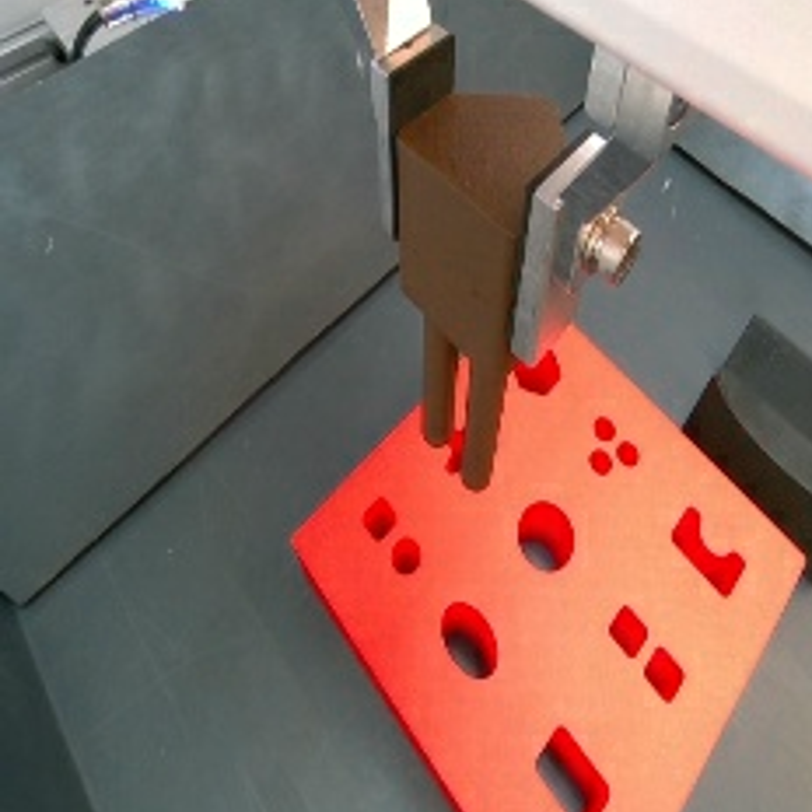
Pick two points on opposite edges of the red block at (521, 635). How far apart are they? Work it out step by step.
Physical size: about 23.3 cm
Edges: (413, 741), (704, 458)
Size in pixels = sqrt((704 - 413)^2 + (741 - 458)^2) = 406 px
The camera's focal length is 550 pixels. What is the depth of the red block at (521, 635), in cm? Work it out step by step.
Distance = focal length * physical size / size in pixels = 550 * 23.3 / 406 = 31.6 cm
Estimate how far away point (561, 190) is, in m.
0.110
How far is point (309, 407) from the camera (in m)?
0.438
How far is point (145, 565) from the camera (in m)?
0.381
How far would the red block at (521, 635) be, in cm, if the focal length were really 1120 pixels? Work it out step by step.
Distance = focal length * physical size / size in pixels = 1120 * 23.3 / 406 = 64.3 cm
